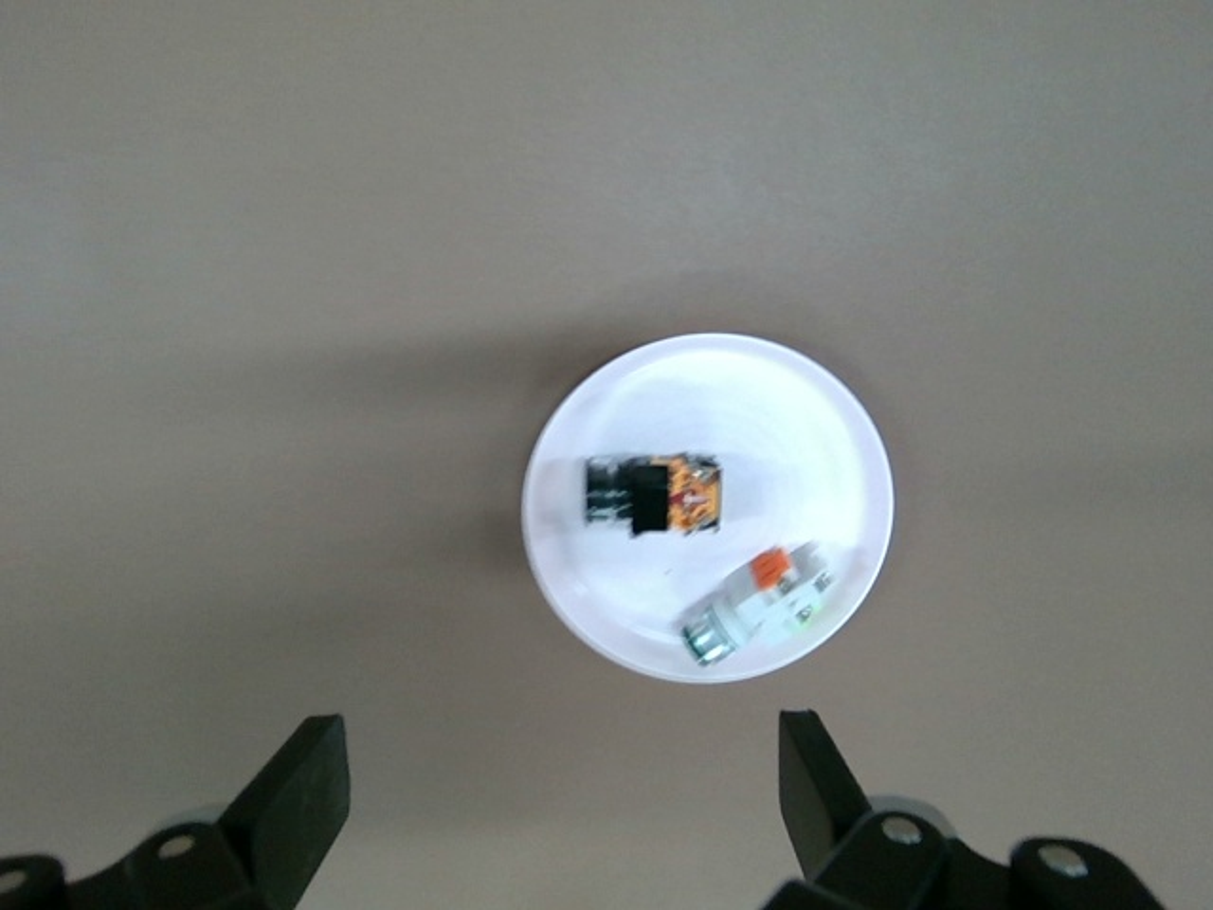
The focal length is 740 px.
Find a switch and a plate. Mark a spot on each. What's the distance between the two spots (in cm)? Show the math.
Switch: pixel (651, 495), depth ≈ 35.7 cm
Plate: pixel (832, 427), depth ≈ 36.9 cm
Gap across the image ≈ 9.8 cm
Depth gap = 36.9 − 35.7 = 1.2 cm
Straight-line distance = √(gap across the image² + depth gap²) = √(9.8² + 1.2²) = 9.9 cm
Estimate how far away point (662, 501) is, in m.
0.36
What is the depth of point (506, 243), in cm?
35.7
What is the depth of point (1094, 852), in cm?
9.5
